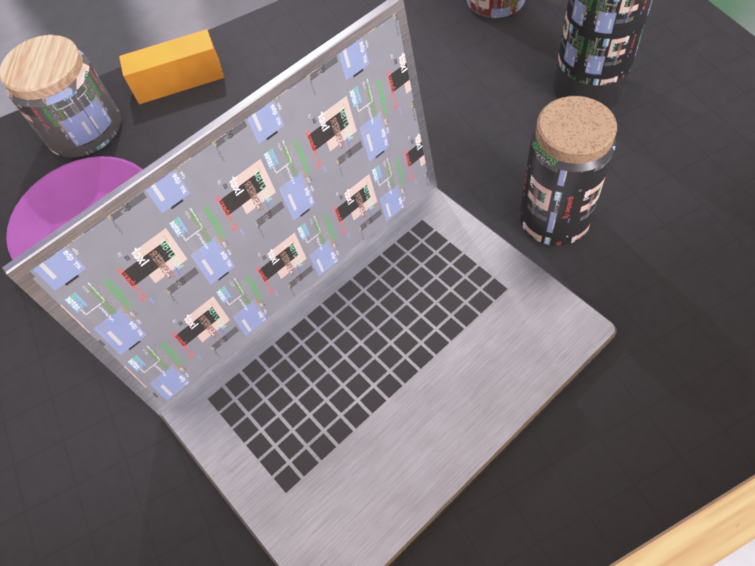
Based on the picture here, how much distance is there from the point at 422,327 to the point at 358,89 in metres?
0.213

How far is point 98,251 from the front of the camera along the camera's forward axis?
17.66 inches

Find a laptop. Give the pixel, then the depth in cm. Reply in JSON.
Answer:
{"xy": [318, 307], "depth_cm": 61.5}

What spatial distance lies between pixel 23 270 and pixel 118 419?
217 mm

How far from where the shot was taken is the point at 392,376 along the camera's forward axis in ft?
1.886

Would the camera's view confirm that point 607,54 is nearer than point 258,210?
No

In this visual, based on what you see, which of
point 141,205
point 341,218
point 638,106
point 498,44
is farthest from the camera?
point 498,44

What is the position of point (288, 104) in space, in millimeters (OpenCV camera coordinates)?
(-66, -132, 489)

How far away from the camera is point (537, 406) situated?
551 millimetres

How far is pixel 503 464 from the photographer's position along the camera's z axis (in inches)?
21.32

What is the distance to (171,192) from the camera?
46.2 centimetres

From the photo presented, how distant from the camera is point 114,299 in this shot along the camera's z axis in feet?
1.572

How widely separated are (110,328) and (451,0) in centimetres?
58.8

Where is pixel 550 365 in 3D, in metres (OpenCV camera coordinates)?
(0.148, 0.071, 0.567)

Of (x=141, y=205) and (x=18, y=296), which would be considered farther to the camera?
(x=18, y=296)

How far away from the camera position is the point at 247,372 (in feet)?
1.934

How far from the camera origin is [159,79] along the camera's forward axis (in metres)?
0.769

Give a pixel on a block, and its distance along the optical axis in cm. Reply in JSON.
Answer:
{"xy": [171, 67], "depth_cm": 76.1}

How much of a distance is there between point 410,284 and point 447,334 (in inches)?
2.43
